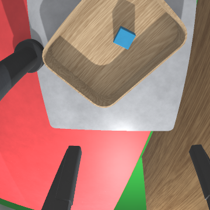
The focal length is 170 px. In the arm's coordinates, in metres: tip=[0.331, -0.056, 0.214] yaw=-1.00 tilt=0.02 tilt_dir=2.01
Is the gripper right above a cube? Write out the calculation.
Cube: pixel (124, 37)
Spot straight below the gripper: (125, 41)
Offset right in the picture ≈ -0.002 m
Offset up in the picture ≈ 0.008 m
Picture right, in the arm's axes = (cos(yaw), sin(yaw)) = (cos(-1.00), sin(-1.00)) = (0.540, -0.841)
Picture up, in the arm's axes = (-sin(yaw), cos(yaw)) = (0.841, 0.540)
Move = offset right × picture right + offset up × picture up = -0.002 × (0.540, -0.841) + 0.008 × (0.841, 0.540) = (0.006, 0.006) m
Goal = tip + move = (0.331, -0.056) + (0.006, 0.006) = (0.337, -0.050) m
Length of the move = √(0.006² + 0.006²) = 0.008 m
Lined up (within 0.02 m)? 0.008 < 0.02, so yes
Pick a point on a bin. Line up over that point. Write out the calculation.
Bin: pixel (105, 60)
Spot straight below the gripper: (125, 41)
Offset right in the picture ≈ -0.044 m
Offset up in the picture ≈ -0.056 m
Picture right, in the arm's axes = (cos(yaw), sin(yaw)) = (cos(-1.00), sin(-1.00)) = (0.540, -0.841)
Picture up, in the arm's axes = (-sin(yaw), cos(yaw)) = (0.841, 0.540)
Move = offset right × picture right + offset up × picture up = -0.044 × (0.540, -0.841) + (-0.056) × (0.841, 0.540) = (-0.071, 0.007) m
Goal = tip + move = (0.331, -0.056) + (-0.071, 0.007) = (0.260, -0.049) m
Length of the move = √((-0.071)² + 0.007²) = 0.071 m
Lined up before moving (within 0.02 m)? 0.071 ≥ 0.02, so no
